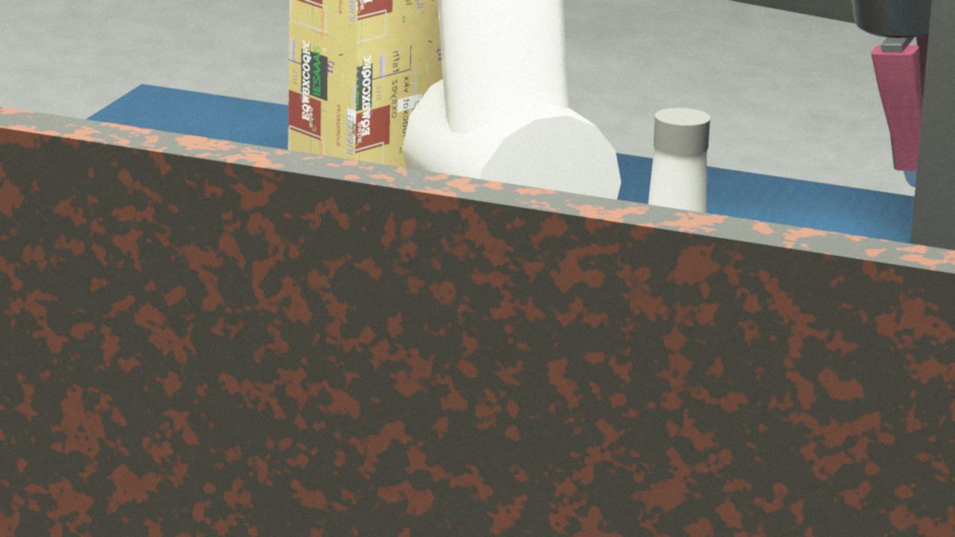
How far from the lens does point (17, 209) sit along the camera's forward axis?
3.409 ft

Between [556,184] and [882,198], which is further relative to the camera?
[882,198]

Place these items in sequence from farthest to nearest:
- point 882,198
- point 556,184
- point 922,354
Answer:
point 882,198 > point 556,184 > point 922,354

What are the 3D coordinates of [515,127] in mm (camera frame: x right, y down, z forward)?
(23, -85, 1818)

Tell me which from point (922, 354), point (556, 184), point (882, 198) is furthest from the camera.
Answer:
point (882, 198)

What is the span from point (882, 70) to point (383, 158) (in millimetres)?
328

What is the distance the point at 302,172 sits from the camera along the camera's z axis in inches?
39.26

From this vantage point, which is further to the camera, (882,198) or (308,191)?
(882,198)

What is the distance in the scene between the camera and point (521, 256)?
97.9cm

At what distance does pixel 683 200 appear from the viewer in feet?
5.366

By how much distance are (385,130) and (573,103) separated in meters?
2.483

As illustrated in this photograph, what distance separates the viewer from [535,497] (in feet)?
3.303

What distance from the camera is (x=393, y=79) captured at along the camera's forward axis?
1922 mm

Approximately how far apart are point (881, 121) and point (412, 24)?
2523 millimetres

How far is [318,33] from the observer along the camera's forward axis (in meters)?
1.914

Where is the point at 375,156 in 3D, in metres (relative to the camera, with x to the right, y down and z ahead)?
(-0.065, -0.071, 1.930)

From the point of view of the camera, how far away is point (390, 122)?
193.1cm

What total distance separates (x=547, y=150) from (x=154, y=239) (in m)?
0.822

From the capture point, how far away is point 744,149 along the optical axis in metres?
4.229

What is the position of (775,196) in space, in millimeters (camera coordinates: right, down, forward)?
(218, -53, 2206)

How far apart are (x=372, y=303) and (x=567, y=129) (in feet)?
2.748

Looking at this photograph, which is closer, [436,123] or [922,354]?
[922,354]

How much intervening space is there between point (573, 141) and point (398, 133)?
0.150m
